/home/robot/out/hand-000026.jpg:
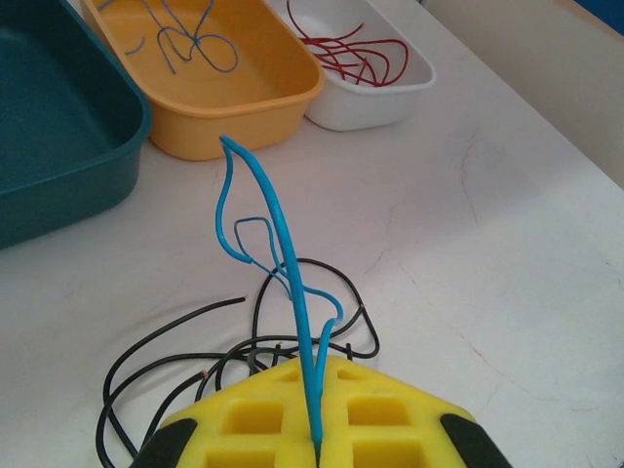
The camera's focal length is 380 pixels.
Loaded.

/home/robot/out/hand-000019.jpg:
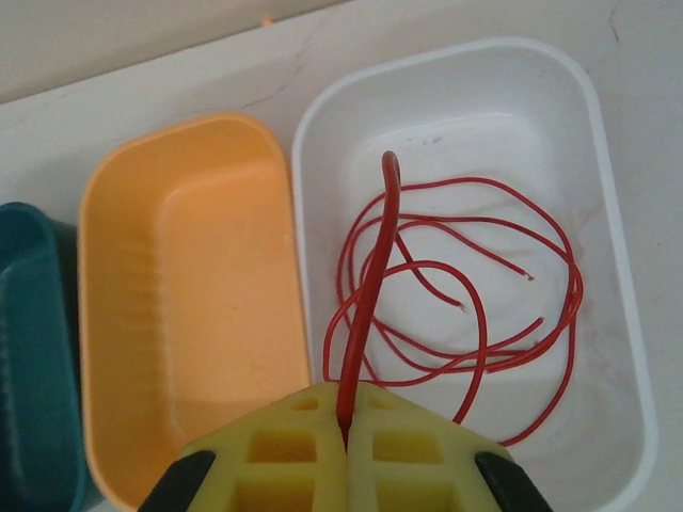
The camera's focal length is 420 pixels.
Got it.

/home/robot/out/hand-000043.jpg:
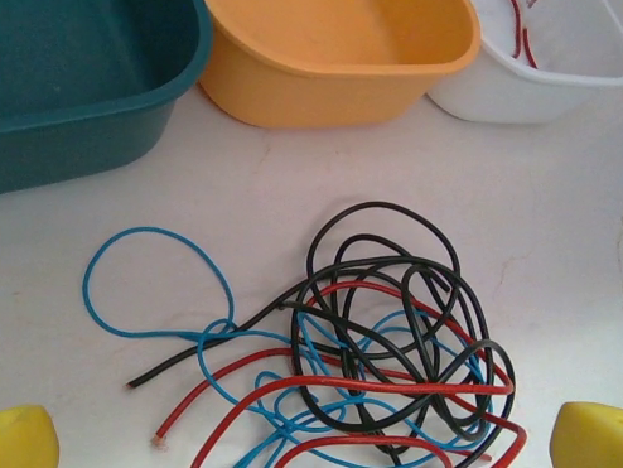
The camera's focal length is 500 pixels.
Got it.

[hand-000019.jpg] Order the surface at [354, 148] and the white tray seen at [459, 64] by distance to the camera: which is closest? The white tray seen at [459, 64] is nearer the lens.
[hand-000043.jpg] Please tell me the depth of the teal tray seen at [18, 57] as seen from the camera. It's roughly 234 millimetres from the lens.
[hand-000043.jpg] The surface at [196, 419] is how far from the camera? About 201 millimetres from the camera.
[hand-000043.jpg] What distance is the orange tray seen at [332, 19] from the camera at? About 336 millimetres.
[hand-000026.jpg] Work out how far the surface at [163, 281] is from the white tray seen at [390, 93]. Around 273 millimetres.
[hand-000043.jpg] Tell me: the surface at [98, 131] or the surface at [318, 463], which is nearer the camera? It looks like the surface at [98, 131] is nearer.
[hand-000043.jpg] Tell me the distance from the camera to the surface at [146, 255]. The surface at [146, 255] sits about 222 millimetres away.
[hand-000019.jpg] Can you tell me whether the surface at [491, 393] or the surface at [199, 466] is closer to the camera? the surface at [199, 466]
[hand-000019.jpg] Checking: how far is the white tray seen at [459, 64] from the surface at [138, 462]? Looks like 328 millimetres.
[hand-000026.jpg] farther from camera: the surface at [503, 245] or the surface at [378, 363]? The surface at [503, 245] is further away.
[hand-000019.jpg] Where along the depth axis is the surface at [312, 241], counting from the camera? Looks like 250 millimetres.
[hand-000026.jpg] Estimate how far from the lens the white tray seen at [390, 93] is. Close to 376 millimetres.
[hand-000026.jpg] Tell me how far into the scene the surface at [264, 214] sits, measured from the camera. About 314 millimetres from the camera.
